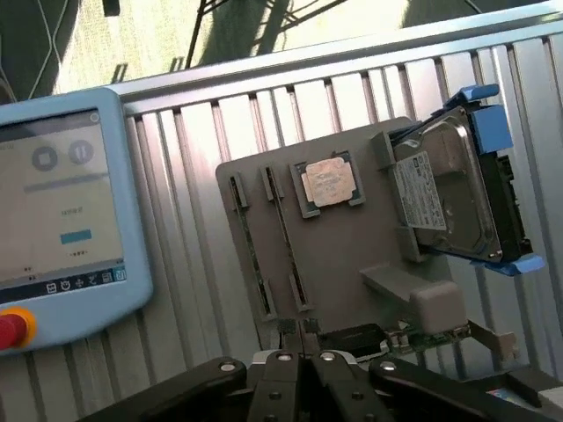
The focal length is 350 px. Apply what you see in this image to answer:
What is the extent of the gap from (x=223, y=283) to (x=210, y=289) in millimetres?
14

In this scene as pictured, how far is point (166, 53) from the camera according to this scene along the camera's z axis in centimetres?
116.2

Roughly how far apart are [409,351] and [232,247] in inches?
7.38

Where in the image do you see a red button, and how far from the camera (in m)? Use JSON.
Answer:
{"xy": [14, 327], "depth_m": 0.292}

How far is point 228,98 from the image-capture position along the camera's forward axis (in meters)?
0.358

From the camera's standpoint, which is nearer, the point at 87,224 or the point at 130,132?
the point at 87,224

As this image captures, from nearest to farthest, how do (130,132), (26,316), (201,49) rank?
1. (26,316)
2. (130,132)
3. (201,49)

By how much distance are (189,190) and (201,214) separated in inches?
1.12

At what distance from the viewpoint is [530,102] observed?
1.196 ft

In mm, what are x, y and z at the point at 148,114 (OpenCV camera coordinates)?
(-136, -103, 354)

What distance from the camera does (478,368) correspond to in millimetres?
363

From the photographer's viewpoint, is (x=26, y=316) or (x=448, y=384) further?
(x=26, y=316)

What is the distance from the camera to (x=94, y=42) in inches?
45.55

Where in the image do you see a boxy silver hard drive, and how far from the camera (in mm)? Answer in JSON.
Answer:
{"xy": [444, 189], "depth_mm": 246}

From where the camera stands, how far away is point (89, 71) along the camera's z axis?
115.9cm

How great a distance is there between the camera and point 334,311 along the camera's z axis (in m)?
0.350

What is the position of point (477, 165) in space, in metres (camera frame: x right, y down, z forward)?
(0.119, -0.030, 0.209)

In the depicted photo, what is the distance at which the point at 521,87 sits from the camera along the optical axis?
36.5 centimetres

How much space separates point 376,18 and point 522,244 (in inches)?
48.32
